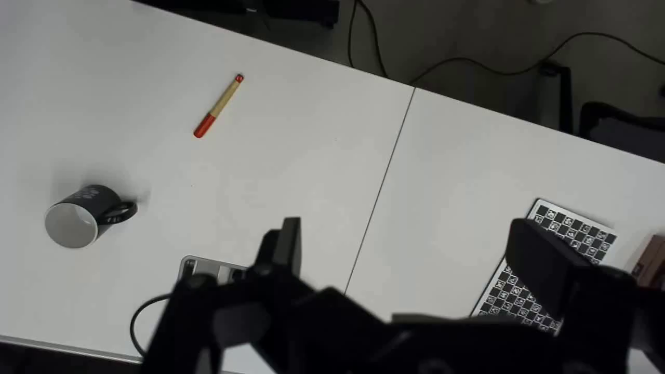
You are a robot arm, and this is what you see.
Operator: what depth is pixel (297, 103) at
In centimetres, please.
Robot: Around 68.1 centimetres.
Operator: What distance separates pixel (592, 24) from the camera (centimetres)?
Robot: Close to 155.4 centimetres.
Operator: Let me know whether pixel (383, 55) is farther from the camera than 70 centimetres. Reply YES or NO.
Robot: YES
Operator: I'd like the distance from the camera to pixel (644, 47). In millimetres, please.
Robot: About 1596 millimetres from the camera.
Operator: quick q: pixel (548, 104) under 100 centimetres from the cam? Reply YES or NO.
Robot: NO
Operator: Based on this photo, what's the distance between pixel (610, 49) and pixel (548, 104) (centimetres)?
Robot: Looks like 32.9 centimetres.
